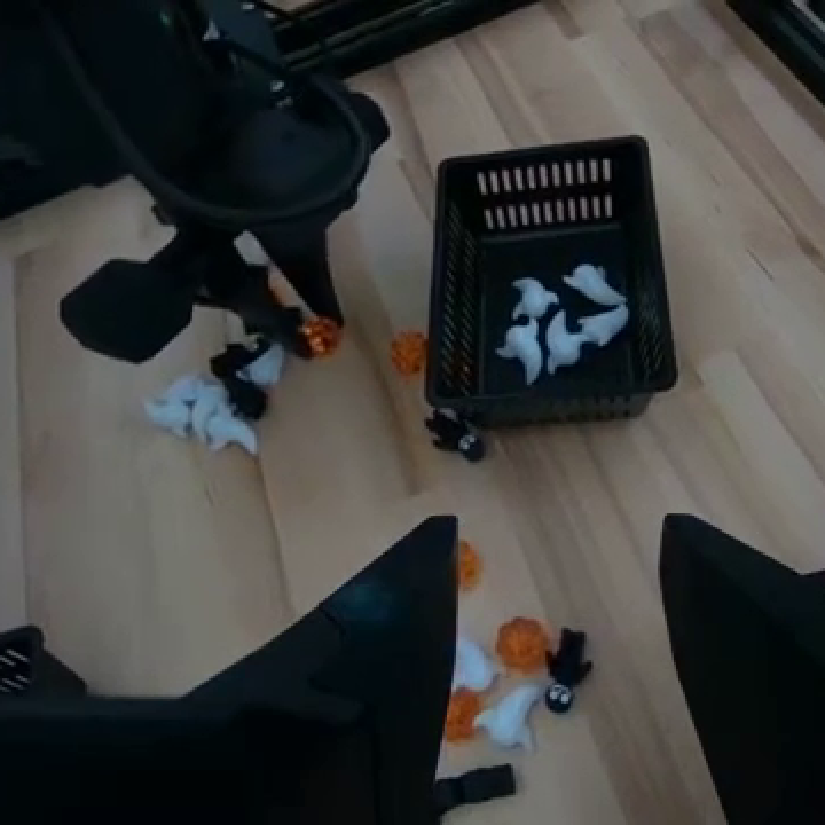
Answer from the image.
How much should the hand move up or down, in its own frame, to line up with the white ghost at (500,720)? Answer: It's 174 mm down in the gripper's frame.
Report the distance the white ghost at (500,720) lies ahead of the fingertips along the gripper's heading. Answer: Something like 151 mm.
